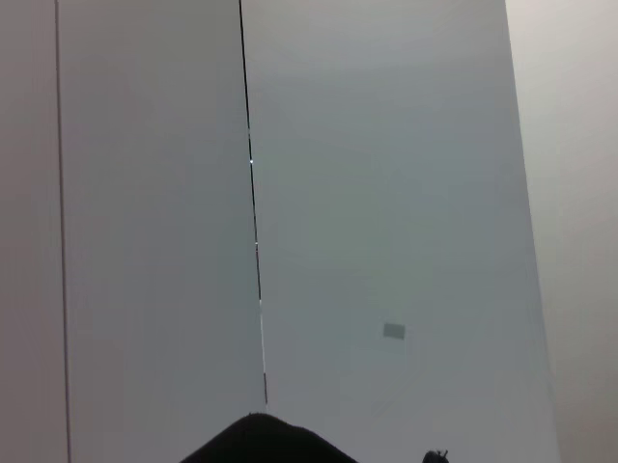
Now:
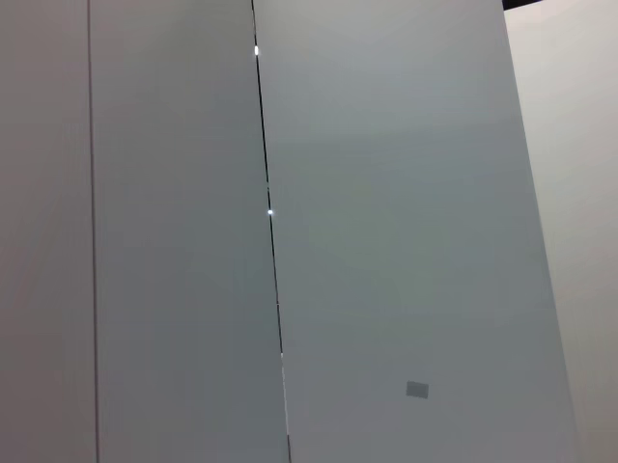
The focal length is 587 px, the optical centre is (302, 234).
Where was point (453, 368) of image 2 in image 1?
[429, 312]
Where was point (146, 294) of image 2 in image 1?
[117, 228]
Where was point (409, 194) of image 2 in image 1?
[393, 136]
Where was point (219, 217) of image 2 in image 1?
[196, 153]
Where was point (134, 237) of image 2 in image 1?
[105, 168]
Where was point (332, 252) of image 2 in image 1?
[313, 194]
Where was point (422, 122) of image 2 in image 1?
[409, 61]
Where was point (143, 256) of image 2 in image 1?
[114, 188]
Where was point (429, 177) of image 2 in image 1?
[414, 118]
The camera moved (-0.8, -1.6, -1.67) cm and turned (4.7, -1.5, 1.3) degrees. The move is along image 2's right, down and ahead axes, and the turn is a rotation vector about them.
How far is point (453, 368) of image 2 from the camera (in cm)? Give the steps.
Same point in image 1: (429, 312)
Lens distortion: small
With the camera's turn undone = (429, 312) rotated by (-4.7, 1.5, -1.3) degrees = (449, 359)
Disparity in y = 359 − 368 = -9 px, too small to triangulate
Depth by eye ≈ 85.5 cm
